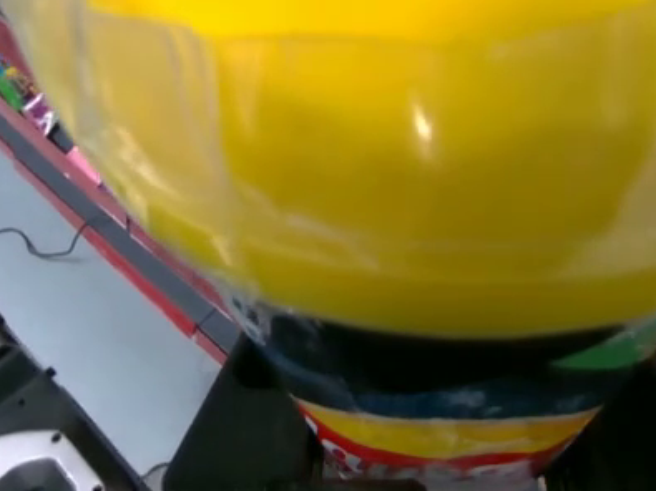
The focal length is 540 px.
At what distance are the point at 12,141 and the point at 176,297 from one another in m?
0.72

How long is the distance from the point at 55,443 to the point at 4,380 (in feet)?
0.26

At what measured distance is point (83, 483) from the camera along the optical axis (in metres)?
0.43

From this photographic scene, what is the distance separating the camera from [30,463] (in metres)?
0.44

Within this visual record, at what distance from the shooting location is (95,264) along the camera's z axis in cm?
143.5

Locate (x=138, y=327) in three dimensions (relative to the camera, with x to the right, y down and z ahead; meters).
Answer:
(-0.446, 0.196, 1.332)

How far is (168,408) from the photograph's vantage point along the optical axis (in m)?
1.24

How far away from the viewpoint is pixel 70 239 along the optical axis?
1473 millimetres

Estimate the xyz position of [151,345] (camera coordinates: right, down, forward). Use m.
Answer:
(-0.407, 0.234, 1.305)

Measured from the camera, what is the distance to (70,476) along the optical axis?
0.43m

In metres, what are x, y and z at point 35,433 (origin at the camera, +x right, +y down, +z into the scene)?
(-0.231, 0.150, 0.454)

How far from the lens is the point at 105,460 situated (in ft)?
1.45

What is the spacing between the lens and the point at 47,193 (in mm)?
1523

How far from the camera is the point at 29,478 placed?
44.0 centimetres
